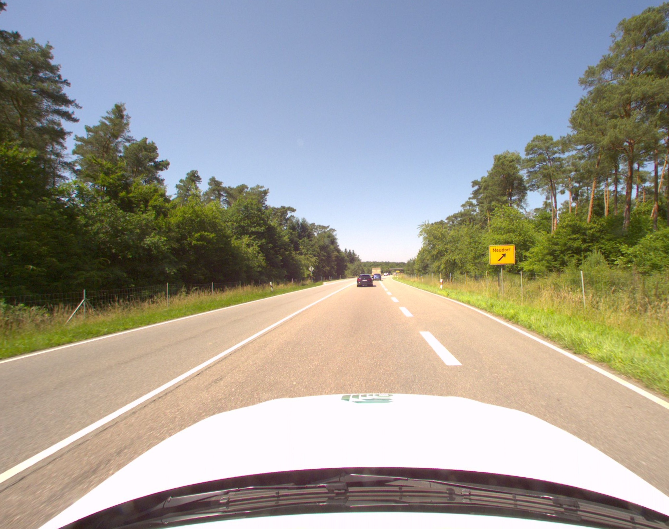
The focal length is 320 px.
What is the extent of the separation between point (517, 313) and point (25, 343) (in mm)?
12335

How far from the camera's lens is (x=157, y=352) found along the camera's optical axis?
266 inches

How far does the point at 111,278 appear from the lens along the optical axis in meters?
20.4

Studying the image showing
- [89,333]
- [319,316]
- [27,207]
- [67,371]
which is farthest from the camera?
[27,207]

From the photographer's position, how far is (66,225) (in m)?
20.4

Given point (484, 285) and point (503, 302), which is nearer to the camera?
point (503, 302)

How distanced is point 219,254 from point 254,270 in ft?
22.7

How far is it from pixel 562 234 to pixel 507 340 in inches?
1028

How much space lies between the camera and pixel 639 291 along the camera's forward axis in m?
9.60

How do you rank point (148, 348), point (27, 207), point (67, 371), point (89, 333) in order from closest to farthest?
1. point (67, 371)
2. point (148, 348)
3. point (89, 333)
4. point (27, 207)

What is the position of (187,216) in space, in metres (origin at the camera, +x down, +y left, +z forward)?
(-3.68, 11.46, 26.67)

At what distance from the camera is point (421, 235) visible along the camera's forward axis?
3911 centimetres

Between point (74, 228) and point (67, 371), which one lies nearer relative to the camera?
point (67, 371)

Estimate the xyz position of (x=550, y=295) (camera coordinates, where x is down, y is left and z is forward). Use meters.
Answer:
(1.15, -8.09, 11.20)

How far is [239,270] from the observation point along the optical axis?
29770 millimetres

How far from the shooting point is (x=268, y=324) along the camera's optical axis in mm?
10022

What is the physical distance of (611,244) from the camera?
938 inches

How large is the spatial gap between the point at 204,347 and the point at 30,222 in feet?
55.6

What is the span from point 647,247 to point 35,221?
34.3 meters

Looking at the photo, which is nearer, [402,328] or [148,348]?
[148,348]

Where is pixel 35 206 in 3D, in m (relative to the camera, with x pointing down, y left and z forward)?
(-3.21, 16.86, 20.01)

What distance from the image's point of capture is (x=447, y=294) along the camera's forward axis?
63.1ft

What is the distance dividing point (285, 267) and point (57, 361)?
152ft
